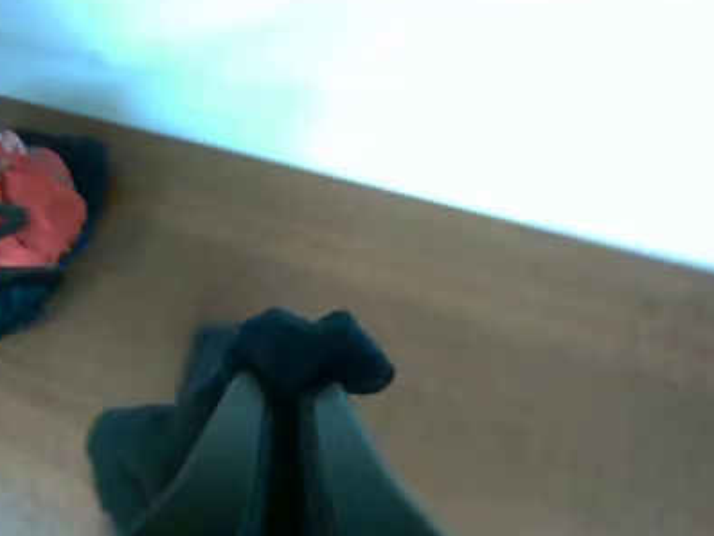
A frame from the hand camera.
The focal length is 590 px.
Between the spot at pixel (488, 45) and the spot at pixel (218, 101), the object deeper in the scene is the spot at pixel (218, 101).
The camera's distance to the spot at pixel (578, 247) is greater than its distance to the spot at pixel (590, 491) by fourteen centimetres.
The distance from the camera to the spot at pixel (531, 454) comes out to sixty centimetres.
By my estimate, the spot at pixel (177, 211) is seventy-eight centimetres from the camera.
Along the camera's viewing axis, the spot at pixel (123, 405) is sixty-four centimetres out.
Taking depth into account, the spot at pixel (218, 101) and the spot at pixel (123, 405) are forty centimetres apart.
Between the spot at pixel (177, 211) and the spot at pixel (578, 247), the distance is fifty-one centimetres.
